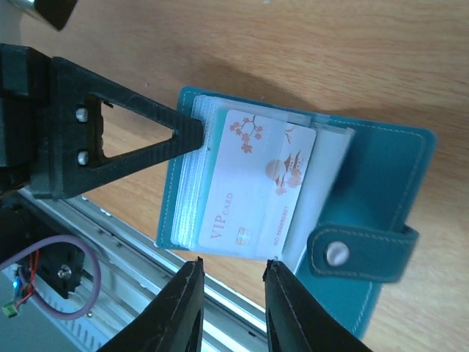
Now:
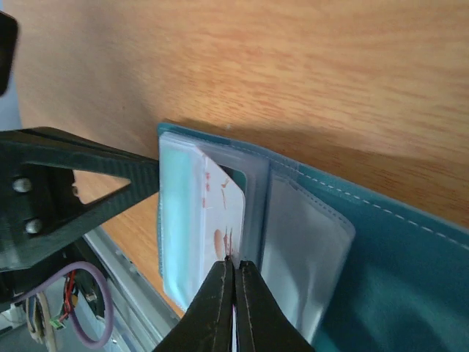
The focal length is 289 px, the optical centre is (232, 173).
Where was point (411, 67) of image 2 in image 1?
[383, 64]
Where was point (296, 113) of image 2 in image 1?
[316, 86]
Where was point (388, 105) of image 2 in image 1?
[371, 82]
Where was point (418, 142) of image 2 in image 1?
[385, 100]
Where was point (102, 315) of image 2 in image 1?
[74, 292]
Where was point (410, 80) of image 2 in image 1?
[382, 70]
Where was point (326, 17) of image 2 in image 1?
[339, 35]
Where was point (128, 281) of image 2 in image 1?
[115, 248]
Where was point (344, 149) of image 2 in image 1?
[346, 106]
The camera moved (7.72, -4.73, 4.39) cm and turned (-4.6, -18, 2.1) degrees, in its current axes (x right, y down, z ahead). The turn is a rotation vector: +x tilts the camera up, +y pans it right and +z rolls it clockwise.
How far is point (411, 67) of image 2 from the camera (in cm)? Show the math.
Same point in image 1: (383, 64)
Lens distortion: small
Without the rotation = (383, 64) rotated by (4.6, 18, -2.1) degrees = (531, -7)
Parallax in x = 531 - 411 = 120 px
Pixels from centre = 531 - 232 = 299 px
Depth = (focal length * move right - pixels from centre * move ahead) / parallax = (289 * 7.72 - 299 * 4.39) / 120 = (2231.08 - 1312.61) / 120 = 918.47 / 120 = 7.7 cm
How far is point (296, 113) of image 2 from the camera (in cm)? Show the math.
Same point in image 1: (316, 86)
Lens distortion: small
Without the rotation = (316, 86) rotated by (4.6, 18, -2.1) degrees = (429, 38)
Parallax in x = 429 - 296 = 133 px
Pixels from centre = 429 - 232 = 197 px
Depth = (focal length * move right - pixels from centre * move ahead) / parallax = (289 * 7.72 - 197 * 4.39) / 133 = (2231.08 - 864.83) / 133 = 1366.25 / 133 = 10.3 cm
